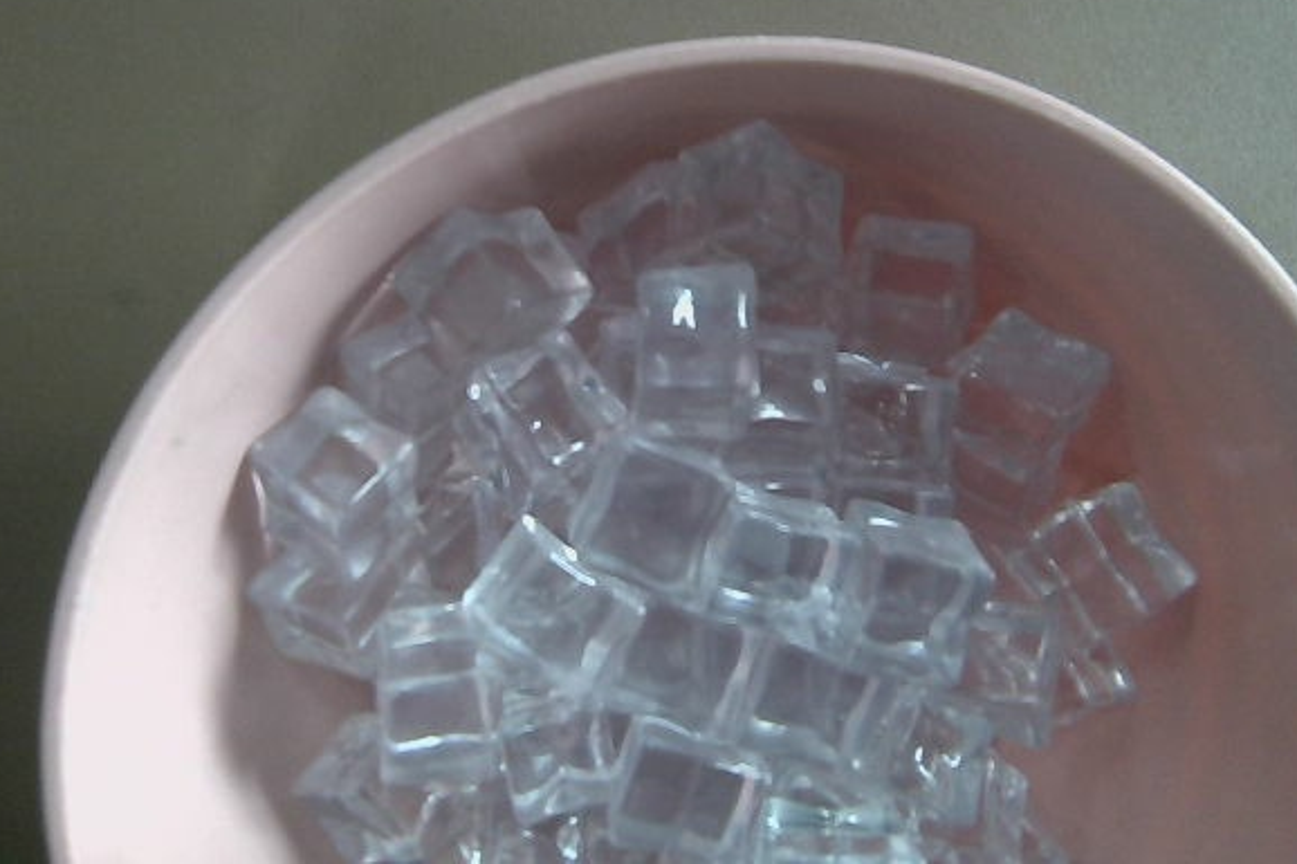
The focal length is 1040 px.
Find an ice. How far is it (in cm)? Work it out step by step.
Location: (907, 268)
Opposite edges: (901, 360), (916, 220)
Apparent size = √((916 − 901)² + (360 − 220)²) = 141 px
True size ≈ 2.6 cm
Distance = focal length × true size ÷ apparent size = 1040 × 2.6 ÷ 141 = 19.2 cm
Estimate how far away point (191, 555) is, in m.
0.17
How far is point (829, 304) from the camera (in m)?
0.19
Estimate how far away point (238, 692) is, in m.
0.19
